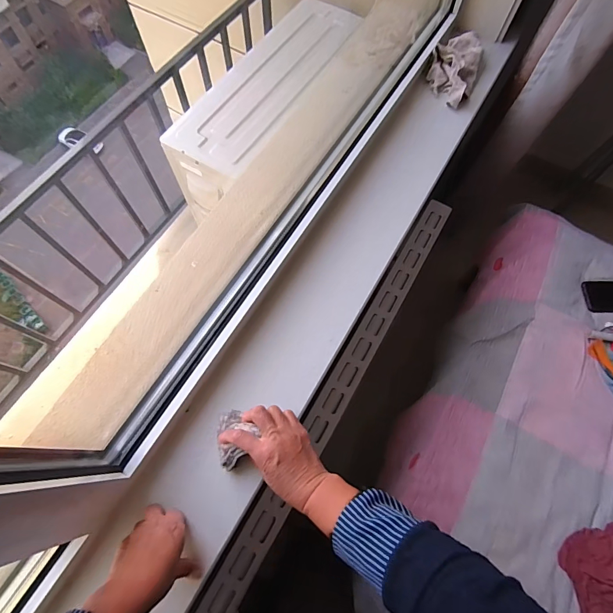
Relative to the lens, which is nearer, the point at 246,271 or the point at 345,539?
the point at 345,539

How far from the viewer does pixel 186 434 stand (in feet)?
1.766

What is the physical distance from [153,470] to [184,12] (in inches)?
93.84

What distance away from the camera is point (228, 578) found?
2.198 feet

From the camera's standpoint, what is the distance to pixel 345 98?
76.8cm

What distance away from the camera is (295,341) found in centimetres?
60.1

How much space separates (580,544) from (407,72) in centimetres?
97.8

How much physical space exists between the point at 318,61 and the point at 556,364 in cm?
106.7

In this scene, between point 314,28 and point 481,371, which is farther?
point 314,28

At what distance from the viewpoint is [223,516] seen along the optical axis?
0.502 meters

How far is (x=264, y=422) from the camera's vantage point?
0.495m

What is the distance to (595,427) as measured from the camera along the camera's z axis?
79.9cm

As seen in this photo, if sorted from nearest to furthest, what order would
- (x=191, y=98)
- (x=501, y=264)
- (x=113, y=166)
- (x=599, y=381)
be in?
(x=599, y=381) < (x=501, y=264) < (x=113, y=166) < (x=191, y=98)

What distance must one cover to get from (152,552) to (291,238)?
45.8 centimetres

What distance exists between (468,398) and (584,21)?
30.65 inches

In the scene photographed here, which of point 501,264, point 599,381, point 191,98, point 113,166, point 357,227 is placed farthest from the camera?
point 191,98

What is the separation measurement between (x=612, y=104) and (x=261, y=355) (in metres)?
1.732

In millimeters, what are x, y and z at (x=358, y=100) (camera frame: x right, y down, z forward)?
(104, -411, 750)

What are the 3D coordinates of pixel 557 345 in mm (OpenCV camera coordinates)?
(563, 88, 843)

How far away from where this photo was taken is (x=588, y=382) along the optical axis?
2.708ft

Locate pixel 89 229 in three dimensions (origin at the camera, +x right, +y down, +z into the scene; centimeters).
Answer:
(-69.5, -24.7, 120.6)

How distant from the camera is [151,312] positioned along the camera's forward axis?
63.2 cm
